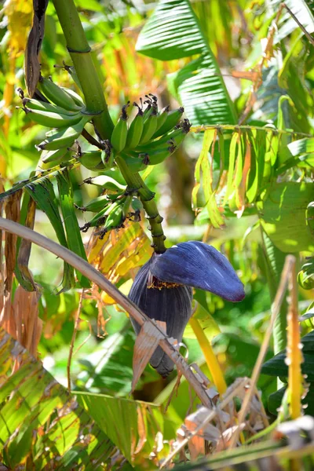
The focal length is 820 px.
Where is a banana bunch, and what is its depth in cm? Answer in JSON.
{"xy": [57, 118], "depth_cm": 156.0}
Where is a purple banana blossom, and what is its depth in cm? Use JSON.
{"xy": [177, 285], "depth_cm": 161.8}
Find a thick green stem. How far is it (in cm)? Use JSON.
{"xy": [146, 203], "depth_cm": 159.6}
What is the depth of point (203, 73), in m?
2.235
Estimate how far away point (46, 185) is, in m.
1.624
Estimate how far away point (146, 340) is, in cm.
149.8
